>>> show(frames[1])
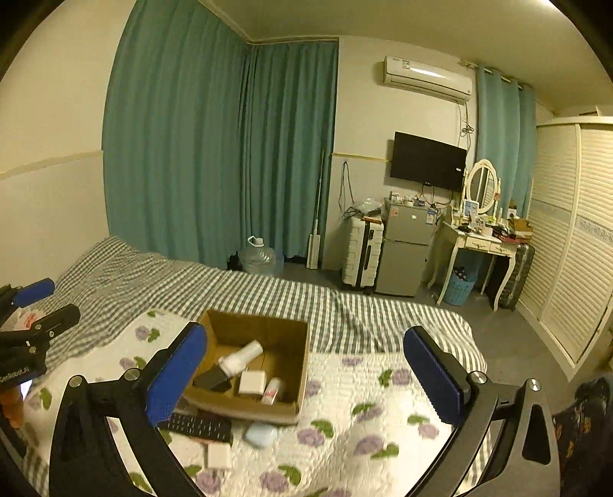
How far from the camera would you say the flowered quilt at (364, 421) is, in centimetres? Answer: 32.8 cm
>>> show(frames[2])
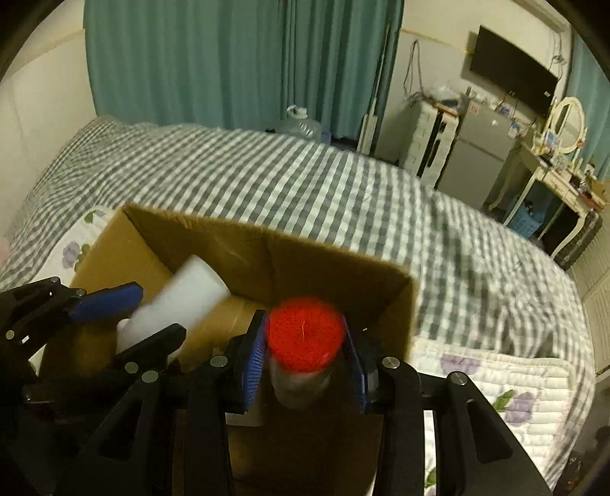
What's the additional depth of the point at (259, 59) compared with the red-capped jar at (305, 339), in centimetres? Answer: 113.9 cm
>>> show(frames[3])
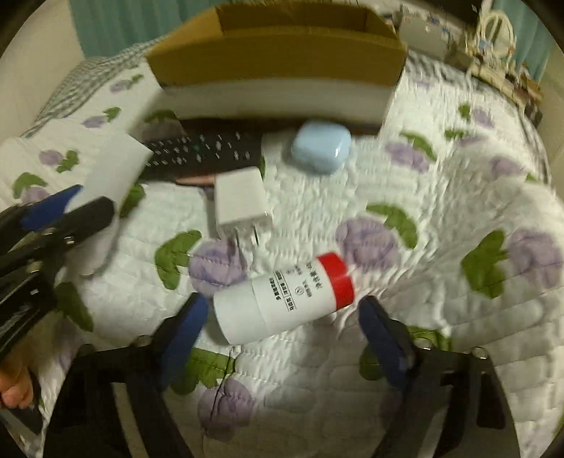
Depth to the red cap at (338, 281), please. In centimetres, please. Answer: 11.2 cm
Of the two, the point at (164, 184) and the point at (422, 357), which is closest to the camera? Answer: the point at (422, 357)
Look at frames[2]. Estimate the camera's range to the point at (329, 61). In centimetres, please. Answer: 139.2 cm
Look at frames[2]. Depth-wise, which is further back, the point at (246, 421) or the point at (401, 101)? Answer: the point at (401, 101)
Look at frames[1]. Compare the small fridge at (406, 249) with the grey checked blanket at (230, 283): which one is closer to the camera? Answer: the grey checked blanket
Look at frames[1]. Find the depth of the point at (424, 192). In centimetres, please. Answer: 193.3 cm
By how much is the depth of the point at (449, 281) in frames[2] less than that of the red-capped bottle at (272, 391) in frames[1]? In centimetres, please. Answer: 14.9 cm
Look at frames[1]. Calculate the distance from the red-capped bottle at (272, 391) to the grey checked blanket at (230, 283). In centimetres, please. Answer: 39.7 cm
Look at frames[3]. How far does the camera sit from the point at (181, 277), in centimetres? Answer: 14.2 cm
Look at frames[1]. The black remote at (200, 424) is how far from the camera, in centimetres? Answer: 30.6 cm
